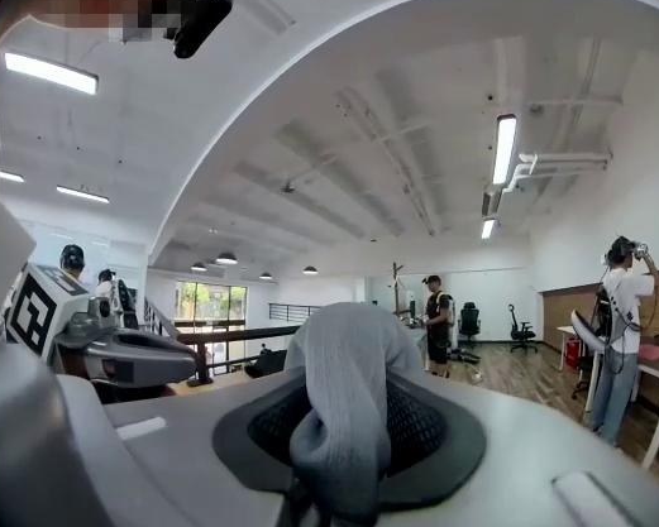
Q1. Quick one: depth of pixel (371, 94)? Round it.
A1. roughly 1.8 m

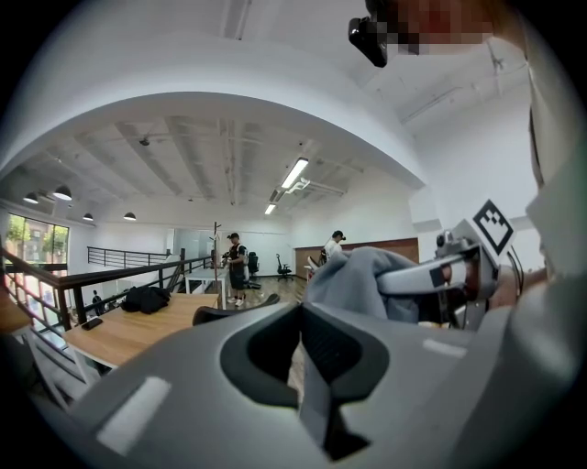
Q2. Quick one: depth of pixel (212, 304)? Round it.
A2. roughly 1.1 m

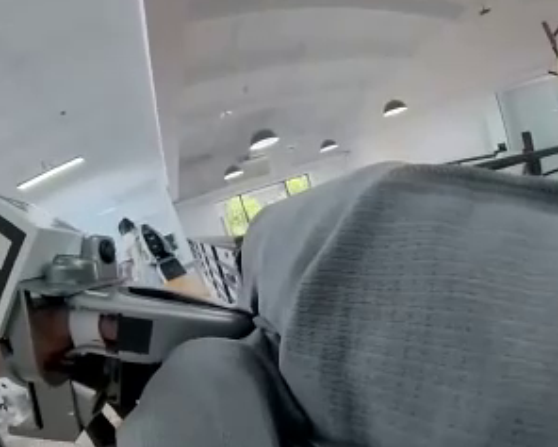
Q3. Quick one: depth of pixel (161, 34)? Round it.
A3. roughly 1.4 m

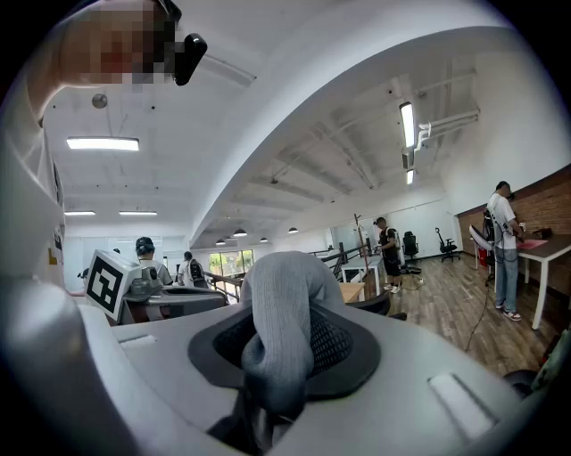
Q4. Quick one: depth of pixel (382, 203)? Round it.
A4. roughly 5.2 m

